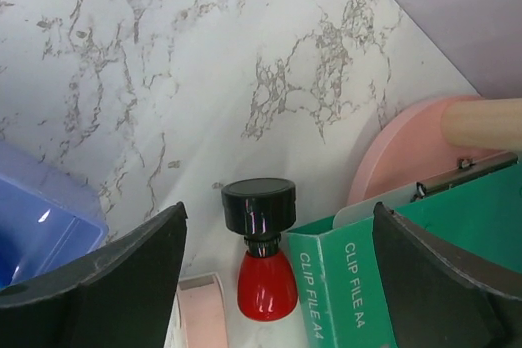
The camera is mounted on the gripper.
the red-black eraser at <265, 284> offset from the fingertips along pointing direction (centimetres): 0.7
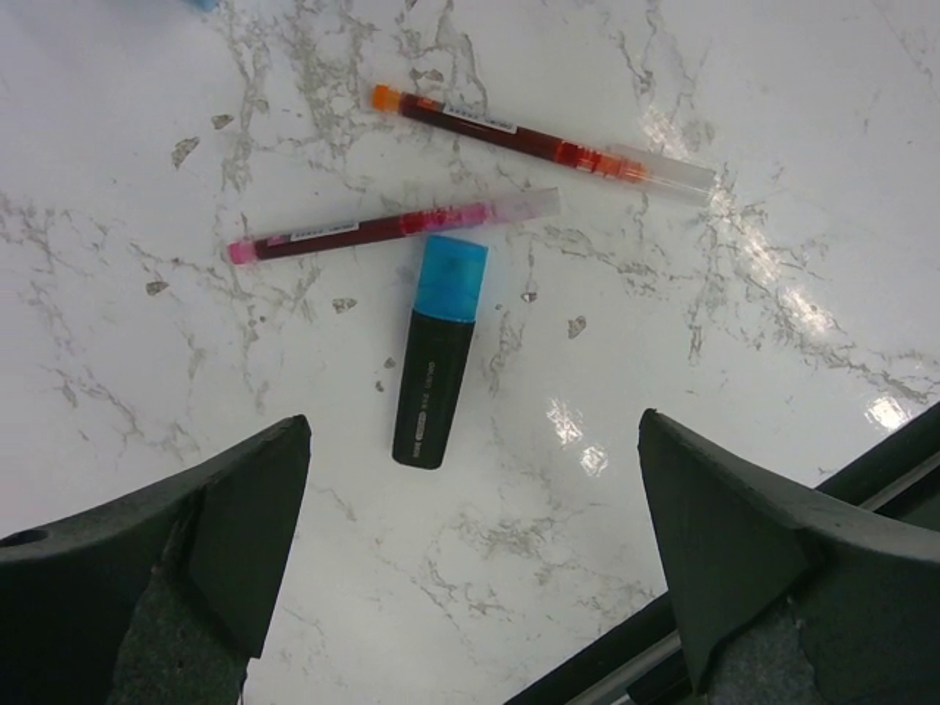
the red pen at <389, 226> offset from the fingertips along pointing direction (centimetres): 11.2
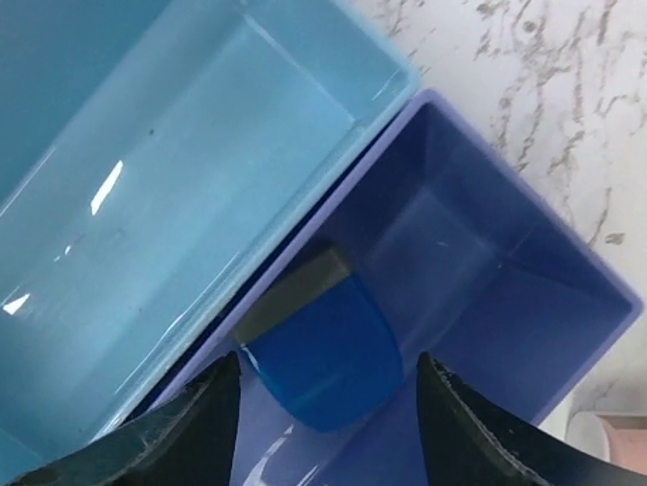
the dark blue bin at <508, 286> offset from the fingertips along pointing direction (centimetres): 3.8
